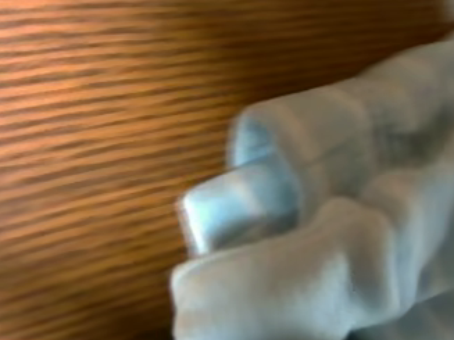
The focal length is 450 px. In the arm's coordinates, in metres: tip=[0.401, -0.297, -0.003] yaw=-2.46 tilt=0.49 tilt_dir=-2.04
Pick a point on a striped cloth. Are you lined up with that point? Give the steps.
Striped cloth: pixel (425, 176)
Going straight down, the gripper lands at: (263, 319)
Offset right in the image ≈ 0.036 m
Offset up in the image ≈ 0.029 m
Image right, in the arm's axes = (cos(yaw), sin(yaw)) = (cos(-2.46), sin(-2.46)) = (-0.777, -0.630)
Image up, in the arm's axes = (-sin(yaw), cos(yaw)) = (0.630, -0.777)
Move = offset right * image right + offset up * image up = 0.036 * (-0.777, -0.630) + 0.029 * (0.630, -0.777) = (-0.010, -0.045) m
New position = tip + move = (0.401, -0.297) + (-0.010, -0.045) = (0.391, -0.342) m
Distance to move = sqrt((-0.010)^2 + (-0.045)^2) = 0.046 m
Lined up (within 0.02 m)? 0.046 >= 0.02, so no
